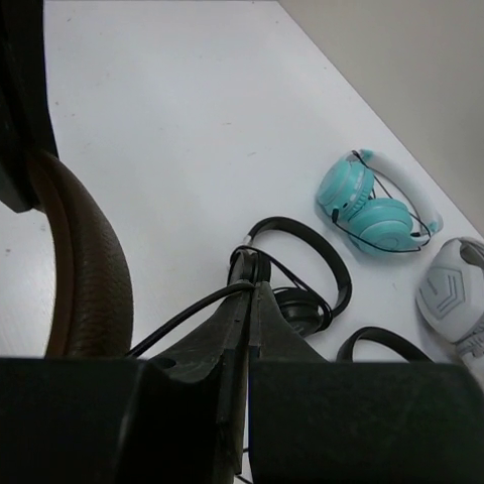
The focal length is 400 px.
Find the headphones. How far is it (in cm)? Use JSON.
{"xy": [378, 224], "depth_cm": 50.8}
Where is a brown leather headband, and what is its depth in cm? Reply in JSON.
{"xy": [92, 325], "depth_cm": 10.2}
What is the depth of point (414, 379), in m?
0.032
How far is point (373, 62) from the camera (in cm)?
72.9
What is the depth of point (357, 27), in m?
0.728
